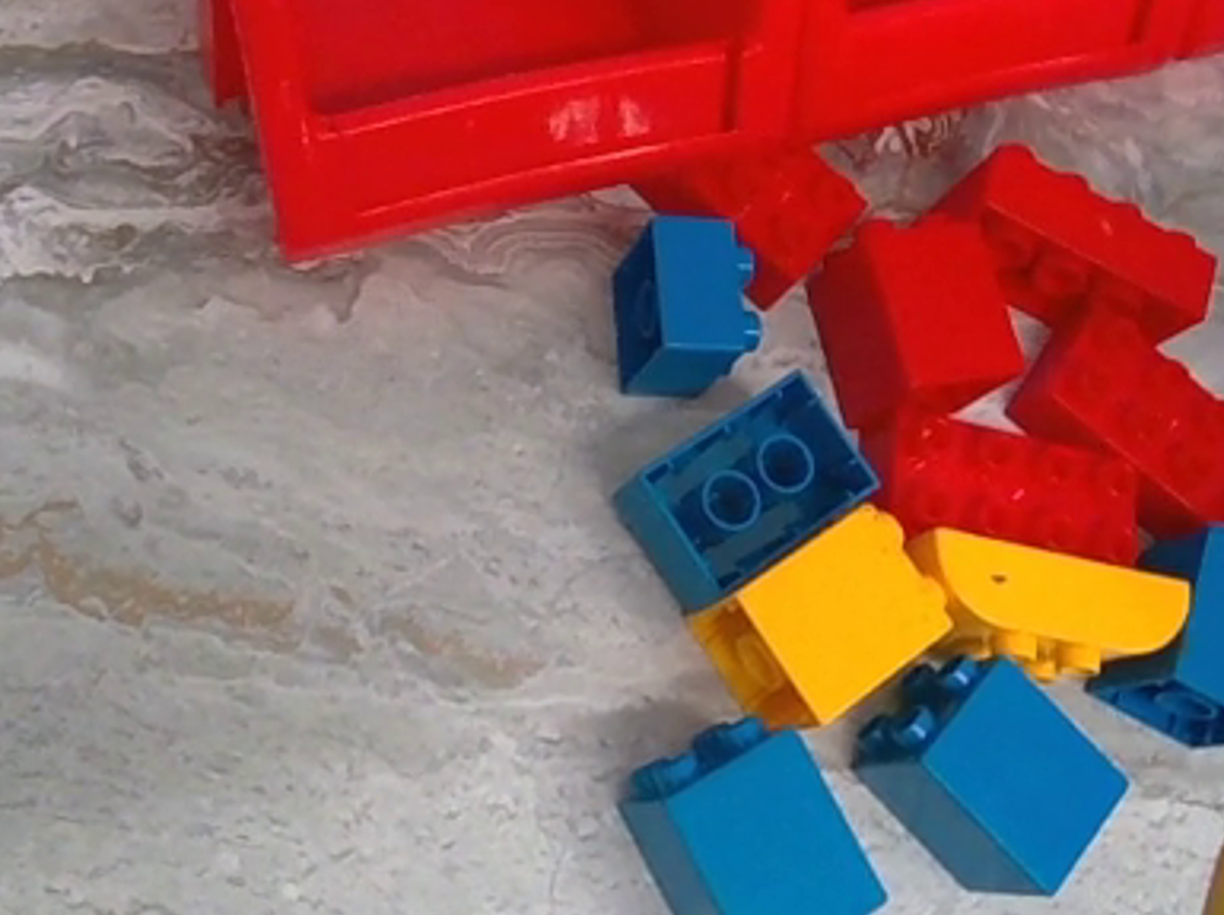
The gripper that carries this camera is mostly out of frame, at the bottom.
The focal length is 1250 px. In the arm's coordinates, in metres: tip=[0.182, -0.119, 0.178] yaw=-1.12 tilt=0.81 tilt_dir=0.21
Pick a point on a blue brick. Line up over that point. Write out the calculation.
Blue brick: pixel (755, 849)
Spot straight below the gripper: (365, 885)
Gap right in the image ≈ 0.070 m
Gap up in the image ≈ 0.007 m
Image right, in the arm's axes = (cos(yaw), sin(yaw)) = (cos(-1.12), sin(-1.12)) = (0.436, -0.900)
Image up, in the arm's axes = (-sin(yaw), cos(yaw)) = (0.900, 0.436)
Move = gap right · image right + gap up · image up = 0.070 · (0.436, -0.900) + 0.007 · (0.900, 0.436) = (0.037, -0.060) m
Target = tip + move = (0.182, -0.119) + (0.037, -0.060) = (0.219, -0.179) m
Length of the move = √(0.037² + (-0.060)²) = 0.070 m
Lined up already (within 0.02 m)? 0.070 ≥ 0.02, so no
